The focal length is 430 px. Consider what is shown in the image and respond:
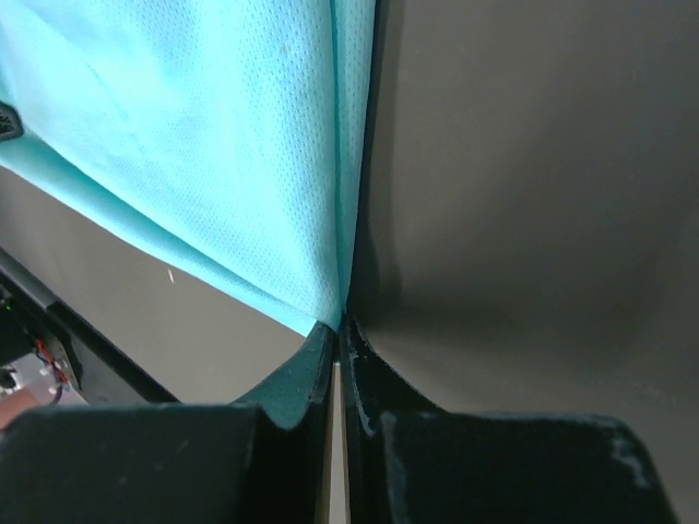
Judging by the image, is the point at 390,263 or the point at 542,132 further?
the point at 390,263

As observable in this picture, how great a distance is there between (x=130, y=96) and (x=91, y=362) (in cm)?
33.7

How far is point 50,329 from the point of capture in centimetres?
42.4

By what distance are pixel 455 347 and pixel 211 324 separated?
5.49 inches

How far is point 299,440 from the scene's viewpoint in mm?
42

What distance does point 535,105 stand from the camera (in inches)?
3.49

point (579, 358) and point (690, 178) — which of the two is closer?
point (690, 178)

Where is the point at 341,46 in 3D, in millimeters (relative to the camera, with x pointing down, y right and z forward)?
(-53, -2, 103)

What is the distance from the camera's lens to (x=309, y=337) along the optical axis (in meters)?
0.119

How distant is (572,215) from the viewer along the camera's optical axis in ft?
0.306

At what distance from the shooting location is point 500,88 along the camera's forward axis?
9.1 centimetres

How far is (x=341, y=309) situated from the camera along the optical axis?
0.143 m

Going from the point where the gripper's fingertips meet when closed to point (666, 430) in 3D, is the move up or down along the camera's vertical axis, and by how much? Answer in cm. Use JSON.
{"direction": "down", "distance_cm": 1.9}

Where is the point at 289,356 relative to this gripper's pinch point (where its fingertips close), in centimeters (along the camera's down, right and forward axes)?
(2.0, -2.3, 4.0)

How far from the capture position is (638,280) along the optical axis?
9.1cm

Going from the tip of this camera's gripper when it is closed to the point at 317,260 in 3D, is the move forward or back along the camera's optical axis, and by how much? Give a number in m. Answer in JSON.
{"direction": "back", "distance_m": 0.020}

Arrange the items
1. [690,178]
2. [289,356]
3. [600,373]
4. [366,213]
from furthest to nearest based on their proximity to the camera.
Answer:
[289,356]
[366,213]
[600,373]
[690,178]

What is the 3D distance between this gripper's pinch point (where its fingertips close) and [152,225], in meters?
0.094

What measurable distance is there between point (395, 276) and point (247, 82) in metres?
0.069

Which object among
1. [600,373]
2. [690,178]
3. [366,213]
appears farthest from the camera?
[366,213]

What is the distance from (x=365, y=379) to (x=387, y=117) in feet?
0.216

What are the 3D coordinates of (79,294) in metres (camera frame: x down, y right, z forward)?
(0.023, -0.219, 0.344)

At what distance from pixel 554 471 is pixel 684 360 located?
0.084 meters

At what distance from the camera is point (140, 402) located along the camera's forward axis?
36.3 centimetres

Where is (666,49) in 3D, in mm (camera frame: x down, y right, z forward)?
(-37, 55, 73)

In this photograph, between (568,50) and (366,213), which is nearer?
(568,50)

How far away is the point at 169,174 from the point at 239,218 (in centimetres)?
3.8
